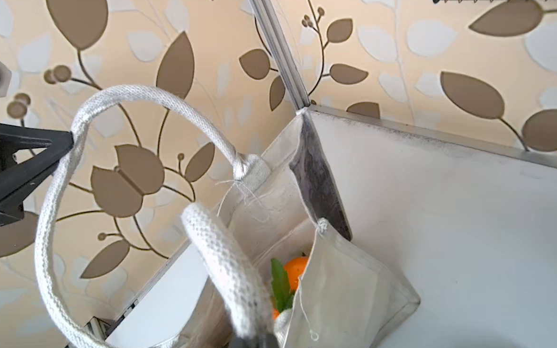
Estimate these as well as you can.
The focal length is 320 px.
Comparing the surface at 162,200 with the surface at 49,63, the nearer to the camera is the surface at 49,63.
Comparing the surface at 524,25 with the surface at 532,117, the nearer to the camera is the surface at 524,25.
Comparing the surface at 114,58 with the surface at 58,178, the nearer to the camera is the surface at 58,178.
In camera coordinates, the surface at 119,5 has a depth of 561 millimeters.
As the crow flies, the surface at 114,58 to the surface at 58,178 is 408 millimeters.
